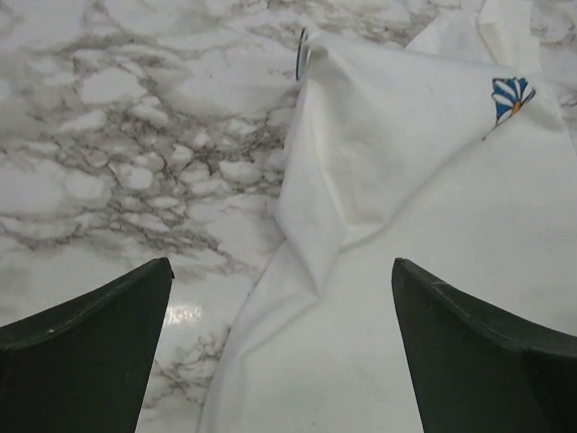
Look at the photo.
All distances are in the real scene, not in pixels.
Query: how far is it pixel <487, 31> to pixel <82, 361>
A rough figure will do. Tell me briefly.
Result: Somewhere around 606mm.
Query: I want the one farther from the camera, pixel <285, 213> or pixel <82, 361>. Answer in a sentence.
Result: Pixel <285, 213> sits farther back.
Query: which one closer to camera, pixel <487, 31> or pixel <205, 211>? Answer in a sentence.
Result: The closer one is pixel <205, 211>.
Query: For this image, determine the depth of pixel <559, 108>. A rough figure will do. Tell me briefly.
Result: Close to 507mm.
Query: So how far away from us is pixel <105, 106> in this picture? A rough figure will do. Answer in a sentence.
Result: I'd say 369mm.
Query: How far is pixel <559, 108> away from pixel <285, 213>? A rough figure will do. Tell me briefly.
Result: roughly 421mm
Query: How far apart are pixel <205, 211> and pixel <105, 106> in real space, point to point? A rough figure will do. Answer in a sentence.
Result: I get 138mm.
Query: camera to pixel <524, 389> distance pls
A rough figure will do. Tell me briefly.
Result: Depth: 63mm.
